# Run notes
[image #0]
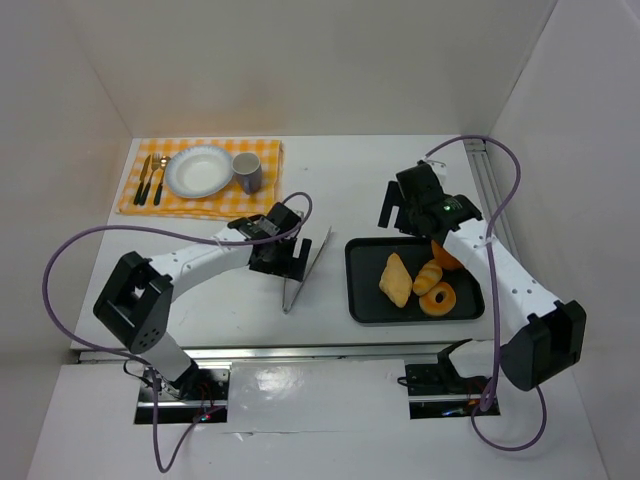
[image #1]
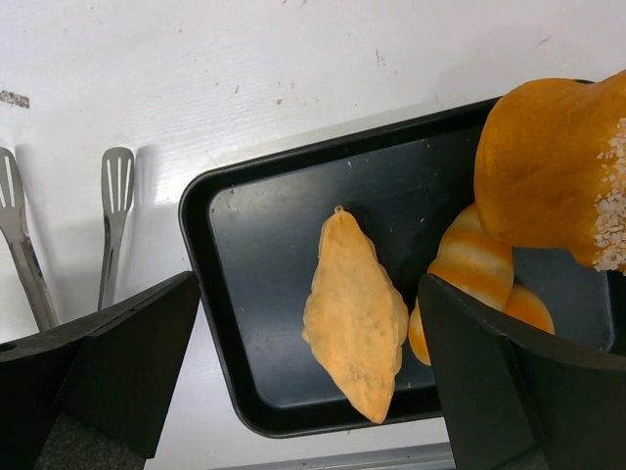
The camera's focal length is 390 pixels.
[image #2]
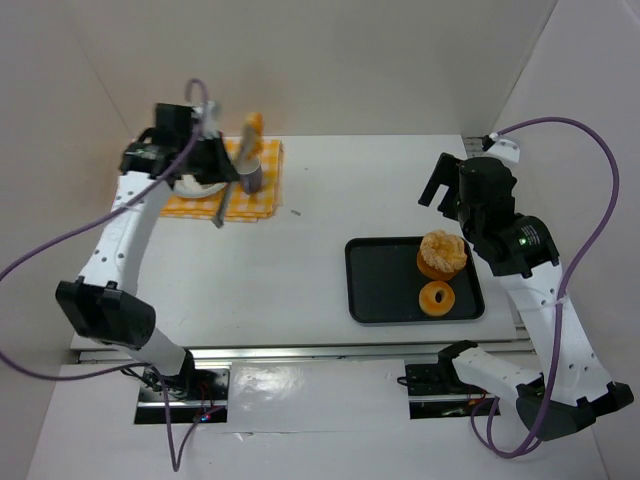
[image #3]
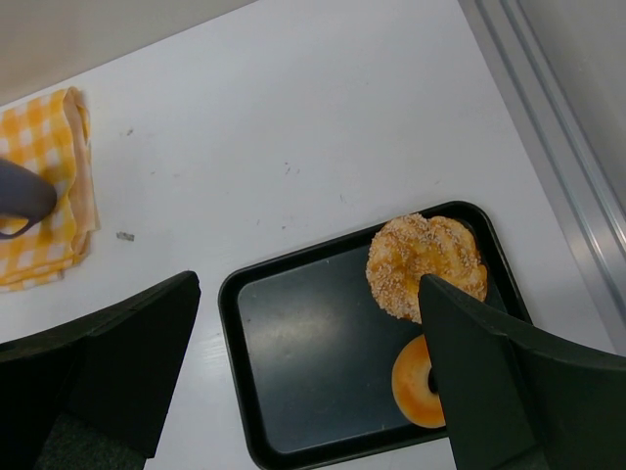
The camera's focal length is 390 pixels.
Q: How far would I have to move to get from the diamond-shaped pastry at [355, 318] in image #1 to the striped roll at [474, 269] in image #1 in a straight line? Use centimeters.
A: The straight-line distance between the diamond-shaped pastry at [355, 318] in image #1 and the striped roll at [474, 269] in image #1 is 9.2 cm.
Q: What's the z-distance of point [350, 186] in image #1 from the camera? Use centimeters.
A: The range from the camera to point [350, 186] in image #1 is 31.6 cm.
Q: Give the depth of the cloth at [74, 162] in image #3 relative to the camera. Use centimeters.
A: The picture puts the cloth at [74, 162] in image #3 at a depth of 58.7 cm.
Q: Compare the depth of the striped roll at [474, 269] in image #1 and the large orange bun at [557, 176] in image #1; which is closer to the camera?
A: Looking at the striped roll at [474, 269] in image #1 and the large orange bun at [557, 176] in image #1, the camera sits closer to the large orange bun.
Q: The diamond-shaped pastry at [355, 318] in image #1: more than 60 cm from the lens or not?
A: No.
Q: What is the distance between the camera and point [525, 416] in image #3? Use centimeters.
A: In camera coordinates, point [525, 416] in image #3 has a depth of 6.9 cm.
